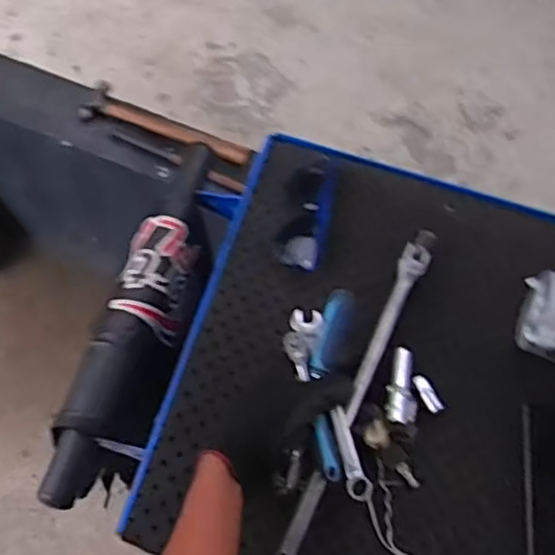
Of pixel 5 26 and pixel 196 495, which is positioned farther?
pixel 5 26

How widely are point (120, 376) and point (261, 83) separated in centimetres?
154.9

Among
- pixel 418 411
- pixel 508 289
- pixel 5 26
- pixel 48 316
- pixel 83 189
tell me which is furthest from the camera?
pixel 5 26

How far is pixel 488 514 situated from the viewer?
61.9 centimetres

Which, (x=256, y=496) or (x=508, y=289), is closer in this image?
(x=256, y=496)

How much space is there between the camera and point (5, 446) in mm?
1498

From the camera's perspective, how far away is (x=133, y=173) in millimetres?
1245

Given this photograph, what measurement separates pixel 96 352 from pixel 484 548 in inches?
16.26

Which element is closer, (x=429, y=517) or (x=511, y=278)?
(x=429, y=517)

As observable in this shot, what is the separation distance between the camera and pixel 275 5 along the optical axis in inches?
88.61

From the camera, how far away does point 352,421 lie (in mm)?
607

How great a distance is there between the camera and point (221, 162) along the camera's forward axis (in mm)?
1239

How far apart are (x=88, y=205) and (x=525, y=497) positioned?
3.605ft

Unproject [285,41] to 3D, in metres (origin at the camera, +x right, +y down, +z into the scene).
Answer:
(0.023, -0.761, 2.131)

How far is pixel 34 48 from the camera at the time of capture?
6.633ft

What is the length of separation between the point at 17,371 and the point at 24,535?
0.368 metres

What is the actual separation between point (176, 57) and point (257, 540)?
1.854 m

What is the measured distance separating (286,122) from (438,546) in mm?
1580

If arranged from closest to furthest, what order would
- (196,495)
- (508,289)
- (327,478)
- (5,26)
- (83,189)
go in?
1. (196,495)
2. (327,478)
3. (508,289)
4. (83,189)
5. (5,26)

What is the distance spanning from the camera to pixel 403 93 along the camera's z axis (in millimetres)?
2142

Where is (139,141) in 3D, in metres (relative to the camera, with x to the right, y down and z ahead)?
(-0.265, -0.260, 1.253)

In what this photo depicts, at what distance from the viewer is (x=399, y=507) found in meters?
0.607

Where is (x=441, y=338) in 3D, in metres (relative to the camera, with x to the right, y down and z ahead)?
(0.169, 0.063, 0.688)
